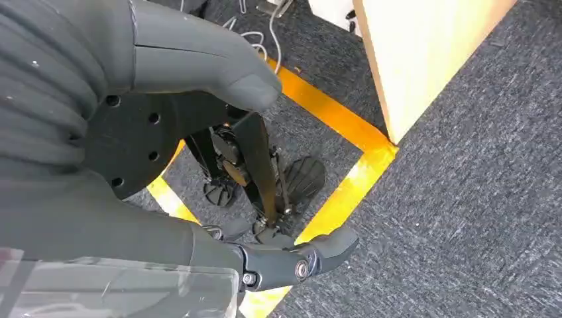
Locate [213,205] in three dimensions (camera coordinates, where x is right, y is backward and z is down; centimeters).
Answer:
(-18.5, -78.6, 12.0)

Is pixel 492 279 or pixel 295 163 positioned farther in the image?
pixel 295 163

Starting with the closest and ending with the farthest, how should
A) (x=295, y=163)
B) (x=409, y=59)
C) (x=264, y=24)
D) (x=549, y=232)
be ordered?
(x=409, y=59) < (x=549, y=232) < (x=295, y=163) < (x=264, y=24)

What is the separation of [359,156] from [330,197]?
12.0cm

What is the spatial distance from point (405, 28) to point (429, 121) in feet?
1.10

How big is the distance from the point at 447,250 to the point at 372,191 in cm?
18.2

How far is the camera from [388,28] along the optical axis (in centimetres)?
32.6

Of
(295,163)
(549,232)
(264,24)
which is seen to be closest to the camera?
(549,232)

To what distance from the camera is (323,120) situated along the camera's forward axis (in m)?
0.74

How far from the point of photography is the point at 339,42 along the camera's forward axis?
2.573 feet

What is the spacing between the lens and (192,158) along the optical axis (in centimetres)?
85.1

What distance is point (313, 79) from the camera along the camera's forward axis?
78.2 centimetres

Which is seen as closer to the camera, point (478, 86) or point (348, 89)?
point (478, 86)

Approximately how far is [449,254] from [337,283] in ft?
0.77

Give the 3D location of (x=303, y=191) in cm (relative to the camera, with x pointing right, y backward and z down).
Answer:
(5.3, -69.4, 7.4)

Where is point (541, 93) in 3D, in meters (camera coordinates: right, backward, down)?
(0.518, -0.566, -0.135)

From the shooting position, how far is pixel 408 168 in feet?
2.05

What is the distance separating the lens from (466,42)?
1.823 feet

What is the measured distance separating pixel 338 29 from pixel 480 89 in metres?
0.39

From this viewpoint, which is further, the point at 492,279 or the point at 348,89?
the point at 348,89

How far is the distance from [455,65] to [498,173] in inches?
9.32

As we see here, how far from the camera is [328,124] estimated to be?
729 millimetres

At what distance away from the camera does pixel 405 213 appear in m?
0.61
